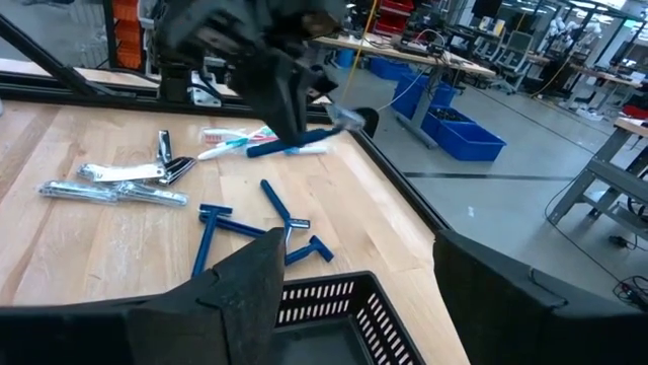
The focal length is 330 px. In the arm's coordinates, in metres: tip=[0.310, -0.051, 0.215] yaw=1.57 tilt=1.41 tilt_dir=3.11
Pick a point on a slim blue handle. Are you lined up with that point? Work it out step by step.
Slim blue handle: pixel (270, 194)
Where the gripper would land if lowered straight down: below the image
Error right in the image ≈ -0.053 m
Error up in the image ≈ 0.314 m
Image right, in the arm's axes = (cos(yaw), sin(yaw)) = (cos(1.57), sin(1.57)) = (0.001, 1.000)
Image up, in the arm's axes = (-sin(yaw), cos(yaw)) = (-1.000, 0.001)
Move = error right * image right + error up * image up = -0.053 * (0.001, 1.000) + 0.314 * (-1.000, 0.001) = (-0.314, -0.053) m
Goal = tip + move = (0.310, -0.051) + (-0.314, -0.053) = (-0.004, -0.104) m
Distance to move = sqrt((-0.314)^2 + (-0.053)^2) = 0.318 m
Lined up (within 0.02 m)? 0.318 >= 0.02, so no
